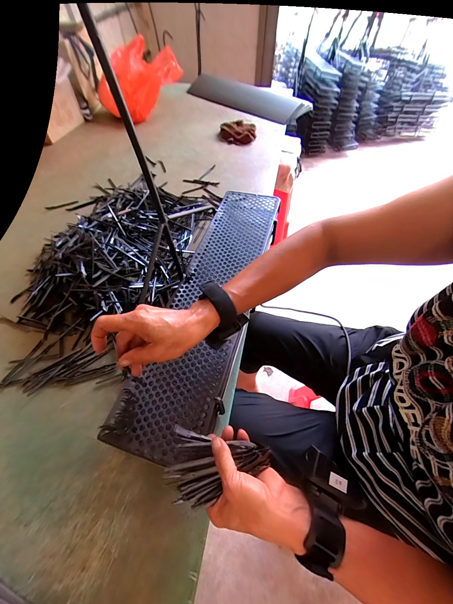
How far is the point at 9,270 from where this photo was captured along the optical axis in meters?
0.61

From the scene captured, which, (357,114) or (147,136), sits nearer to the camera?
(147,136)

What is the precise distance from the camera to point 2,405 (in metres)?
0.45

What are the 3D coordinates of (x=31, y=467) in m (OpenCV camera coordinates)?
(-0.314, 0.265, 0.391)

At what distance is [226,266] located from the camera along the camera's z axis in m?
0.50

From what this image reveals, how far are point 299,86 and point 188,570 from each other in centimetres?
196.9

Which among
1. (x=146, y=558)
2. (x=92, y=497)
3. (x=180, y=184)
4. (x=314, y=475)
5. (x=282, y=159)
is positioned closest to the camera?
(x=314, y=475)

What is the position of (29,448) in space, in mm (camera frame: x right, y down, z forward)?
(-329, 245, 407)

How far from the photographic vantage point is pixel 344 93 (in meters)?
1.49

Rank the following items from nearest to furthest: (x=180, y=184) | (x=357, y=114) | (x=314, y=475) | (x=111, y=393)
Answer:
(x=314, y=475)
(x=111, y=393)
(x=180, y=184)
(x=357, y=114)

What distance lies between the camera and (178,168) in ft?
2.72

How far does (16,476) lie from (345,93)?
7.163 feet

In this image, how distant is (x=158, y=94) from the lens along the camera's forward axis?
0.95m

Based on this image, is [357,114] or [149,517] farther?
[357,114]

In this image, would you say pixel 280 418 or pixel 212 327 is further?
pixel 280 418

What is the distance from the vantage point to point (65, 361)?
0.48 m

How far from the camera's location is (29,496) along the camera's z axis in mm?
371

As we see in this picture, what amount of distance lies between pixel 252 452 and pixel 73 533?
295 millimetres

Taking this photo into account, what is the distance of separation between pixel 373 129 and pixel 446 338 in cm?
240.6

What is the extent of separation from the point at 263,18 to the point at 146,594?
1.90m

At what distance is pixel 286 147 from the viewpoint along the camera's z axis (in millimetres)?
1029

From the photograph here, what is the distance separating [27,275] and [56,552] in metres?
0.55

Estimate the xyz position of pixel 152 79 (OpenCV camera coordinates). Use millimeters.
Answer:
(-283, -857, 936)
